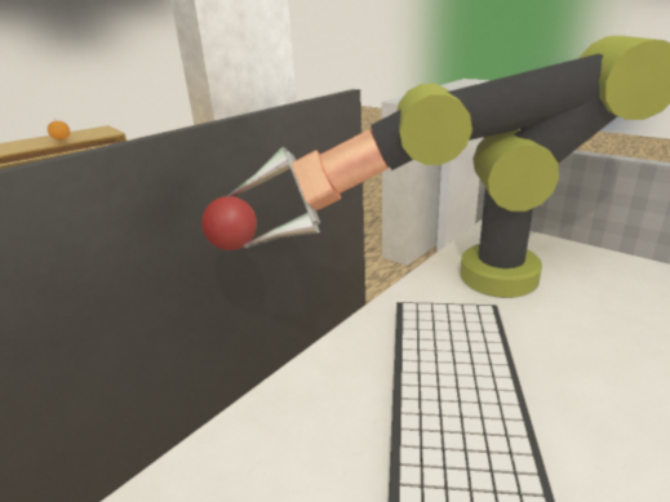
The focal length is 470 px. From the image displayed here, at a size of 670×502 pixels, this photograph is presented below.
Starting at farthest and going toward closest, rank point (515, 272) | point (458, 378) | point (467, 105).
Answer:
1. point (515, 272)
2. point (467, 105)
3. point (458, 378)

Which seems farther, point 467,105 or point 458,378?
point 467,105

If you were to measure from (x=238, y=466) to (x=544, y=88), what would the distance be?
0.516m

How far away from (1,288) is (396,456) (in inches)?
19.56

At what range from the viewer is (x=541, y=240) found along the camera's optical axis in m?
0.786

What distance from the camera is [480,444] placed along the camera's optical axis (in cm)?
40.8

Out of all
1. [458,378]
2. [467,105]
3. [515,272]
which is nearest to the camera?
[458,378]

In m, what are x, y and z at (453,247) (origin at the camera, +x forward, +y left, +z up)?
(0.781, -0.198, 0.006)

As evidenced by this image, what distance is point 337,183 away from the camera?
0.609 meters

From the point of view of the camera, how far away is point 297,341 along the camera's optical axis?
1.033 m

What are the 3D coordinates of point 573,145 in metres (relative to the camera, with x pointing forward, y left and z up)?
(0.562, -0.288, 0.127)

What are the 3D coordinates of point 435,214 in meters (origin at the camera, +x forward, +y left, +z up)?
(2.223, -0.478, 0.171)

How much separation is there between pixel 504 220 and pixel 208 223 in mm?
390

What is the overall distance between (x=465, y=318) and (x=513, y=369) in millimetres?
98

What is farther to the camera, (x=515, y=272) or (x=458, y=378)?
(x=515, y=272)

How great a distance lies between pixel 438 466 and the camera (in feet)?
1.287

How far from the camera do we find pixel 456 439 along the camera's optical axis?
1.359ft

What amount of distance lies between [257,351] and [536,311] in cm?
54.9

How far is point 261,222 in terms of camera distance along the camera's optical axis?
858 millimetres

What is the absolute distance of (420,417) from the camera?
1.453ft

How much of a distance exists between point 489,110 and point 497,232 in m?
0.161

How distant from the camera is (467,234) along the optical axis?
2.698ft
